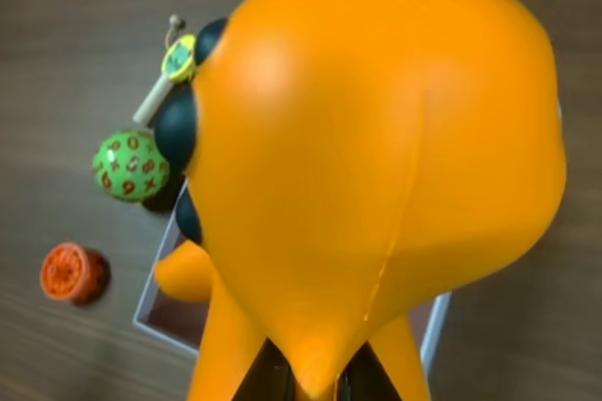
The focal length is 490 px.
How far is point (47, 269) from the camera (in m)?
0.448
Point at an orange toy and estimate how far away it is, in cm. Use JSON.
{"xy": [376, 163], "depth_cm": 6.9}
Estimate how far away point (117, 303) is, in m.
0.444
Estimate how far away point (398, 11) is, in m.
0.074
